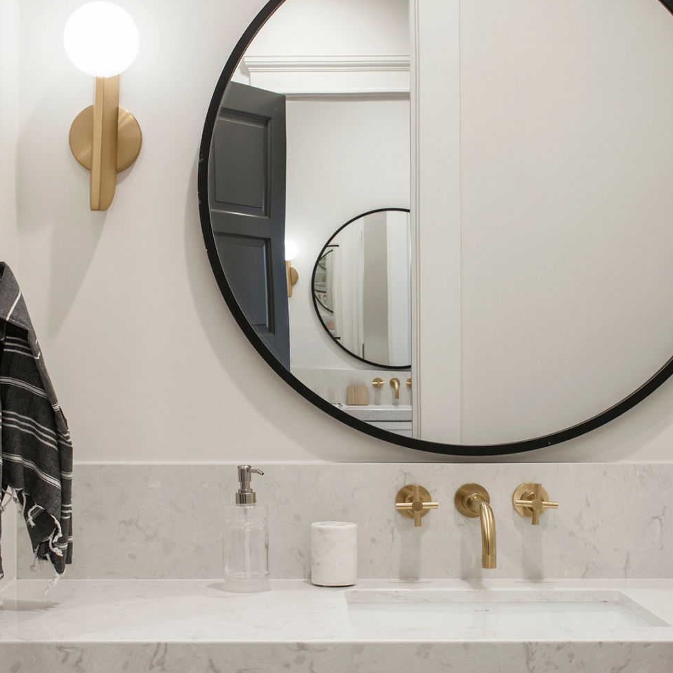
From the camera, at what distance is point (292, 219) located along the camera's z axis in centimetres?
120

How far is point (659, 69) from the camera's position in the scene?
122cm

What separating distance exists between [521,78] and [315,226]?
1.44 feet

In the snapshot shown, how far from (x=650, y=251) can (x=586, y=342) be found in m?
0.19

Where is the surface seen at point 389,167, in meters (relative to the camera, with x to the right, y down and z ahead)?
(0.09, -0.29, 1.20)

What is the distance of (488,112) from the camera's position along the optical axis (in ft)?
4.01

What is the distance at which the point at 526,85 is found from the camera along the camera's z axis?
122 centimetres

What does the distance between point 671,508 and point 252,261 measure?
2.71 feet

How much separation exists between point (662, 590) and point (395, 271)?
669 millimetres

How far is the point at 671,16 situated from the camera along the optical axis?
4.04ft

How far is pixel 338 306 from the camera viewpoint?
3.93 feet

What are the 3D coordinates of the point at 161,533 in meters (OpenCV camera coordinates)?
(-0.29, 0.33, 1.18)

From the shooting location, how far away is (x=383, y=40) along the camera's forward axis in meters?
1.21

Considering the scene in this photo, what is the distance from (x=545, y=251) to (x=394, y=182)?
29 cm

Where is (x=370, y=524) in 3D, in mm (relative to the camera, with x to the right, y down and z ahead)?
(57, 314, 1179)

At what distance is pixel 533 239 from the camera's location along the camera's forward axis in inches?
47.9

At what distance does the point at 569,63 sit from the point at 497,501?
76cm

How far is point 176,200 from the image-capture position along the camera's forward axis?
1230mm
